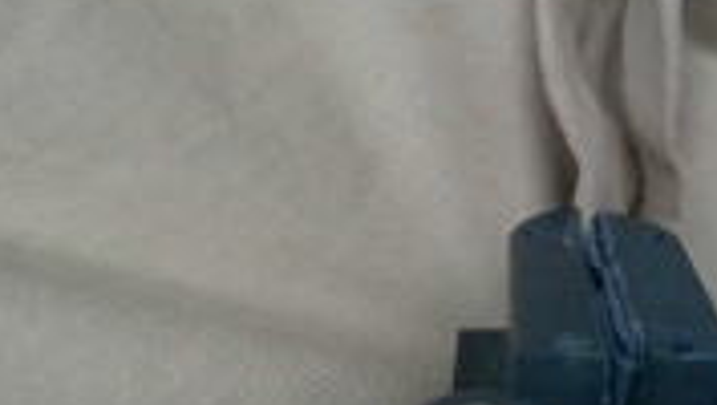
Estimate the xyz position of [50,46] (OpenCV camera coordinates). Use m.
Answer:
(-0.043, -0.022, 0.136)

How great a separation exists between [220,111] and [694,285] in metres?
0.07

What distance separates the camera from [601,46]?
125 millimetres

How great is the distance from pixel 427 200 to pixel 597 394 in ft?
0.16

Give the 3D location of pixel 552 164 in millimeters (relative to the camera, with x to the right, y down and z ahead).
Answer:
(27, -5, 121)

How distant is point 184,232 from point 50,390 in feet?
0.08

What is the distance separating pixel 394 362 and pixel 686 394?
0.135 ft

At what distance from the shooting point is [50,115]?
0.13 metres

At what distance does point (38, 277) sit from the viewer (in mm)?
114

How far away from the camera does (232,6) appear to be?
0.476 ft

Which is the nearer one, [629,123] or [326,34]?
[629,123]

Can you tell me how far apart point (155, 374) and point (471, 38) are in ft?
0.22

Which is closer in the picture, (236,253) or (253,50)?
(236,253)

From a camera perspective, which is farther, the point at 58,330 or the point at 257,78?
the point at 257,78

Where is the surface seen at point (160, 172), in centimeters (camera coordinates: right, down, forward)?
(-2.6, -0.4, 12.5)

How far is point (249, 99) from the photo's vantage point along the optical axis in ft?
0.44

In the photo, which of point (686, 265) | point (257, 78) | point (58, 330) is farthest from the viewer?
point (257, 78)

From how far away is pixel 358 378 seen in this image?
0.341 ft

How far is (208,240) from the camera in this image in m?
0.12

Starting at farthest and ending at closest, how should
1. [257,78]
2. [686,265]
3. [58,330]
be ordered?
[257,78] → [58,330] → [686,265]

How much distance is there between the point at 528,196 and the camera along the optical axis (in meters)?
0.12

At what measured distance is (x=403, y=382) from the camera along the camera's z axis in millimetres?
103

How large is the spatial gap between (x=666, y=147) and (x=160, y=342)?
6.8cm
